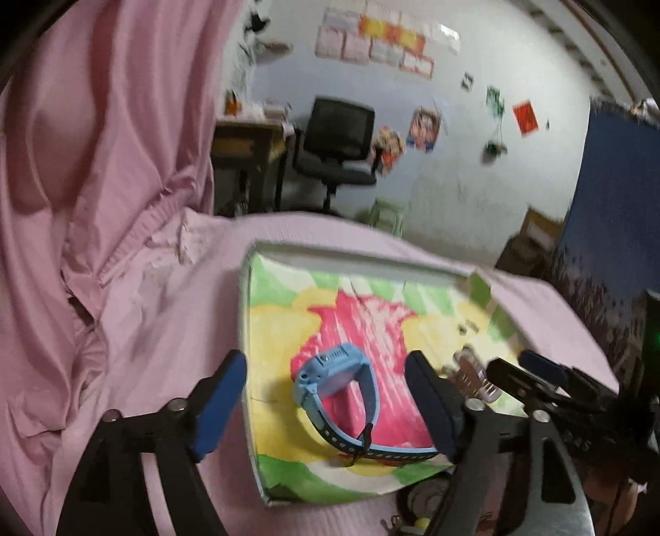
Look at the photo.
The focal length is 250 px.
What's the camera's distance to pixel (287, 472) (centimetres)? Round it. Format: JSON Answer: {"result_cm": 11}
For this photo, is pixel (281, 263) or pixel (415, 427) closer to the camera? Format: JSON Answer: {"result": "pixel (415, 427)"}
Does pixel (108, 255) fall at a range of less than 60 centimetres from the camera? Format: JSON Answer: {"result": true}
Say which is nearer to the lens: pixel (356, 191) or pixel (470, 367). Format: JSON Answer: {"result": "pixel (470, 367)"}
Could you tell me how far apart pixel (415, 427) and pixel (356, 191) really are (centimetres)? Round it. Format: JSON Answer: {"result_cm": 204}
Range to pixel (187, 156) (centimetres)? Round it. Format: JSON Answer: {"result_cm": 63}
